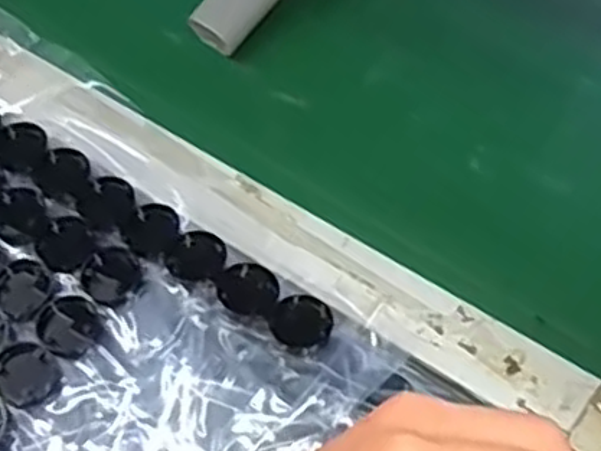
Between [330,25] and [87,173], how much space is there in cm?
17.5

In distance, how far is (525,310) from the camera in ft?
1.491

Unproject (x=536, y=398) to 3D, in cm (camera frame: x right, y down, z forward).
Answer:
(11.4, 8.3, 42.4)

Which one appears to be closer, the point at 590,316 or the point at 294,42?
the point at 590,316

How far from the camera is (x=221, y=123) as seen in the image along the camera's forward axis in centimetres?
53.2

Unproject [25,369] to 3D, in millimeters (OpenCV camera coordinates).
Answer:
(-131, 69, 424)

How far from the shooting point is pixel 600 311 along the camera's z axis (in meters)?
0.450

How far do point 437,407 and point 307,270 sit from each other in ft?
0.521

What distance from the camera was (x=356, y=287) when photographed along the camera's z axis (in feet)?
1.509

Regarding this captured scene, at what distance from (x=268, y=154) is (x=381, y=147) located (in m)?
0.066

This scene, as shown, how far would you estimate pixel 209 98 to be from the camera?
53.4 cm

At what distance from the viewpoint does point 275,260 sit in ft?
1.505

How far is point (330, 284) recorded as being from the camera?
45.9 cm

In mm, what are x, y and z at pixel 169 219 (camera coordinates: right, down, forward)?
(-67, -2, 462)

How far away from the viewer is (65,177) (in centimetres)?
47.8

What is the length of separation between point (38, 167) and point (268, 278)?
143mm

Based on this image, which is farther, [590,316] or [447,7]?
[447,7]

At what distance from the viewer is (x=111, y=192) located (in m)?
0.472

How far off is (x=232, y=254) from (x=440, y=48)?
0.191m

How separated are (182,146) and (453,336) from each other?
0.187 meters
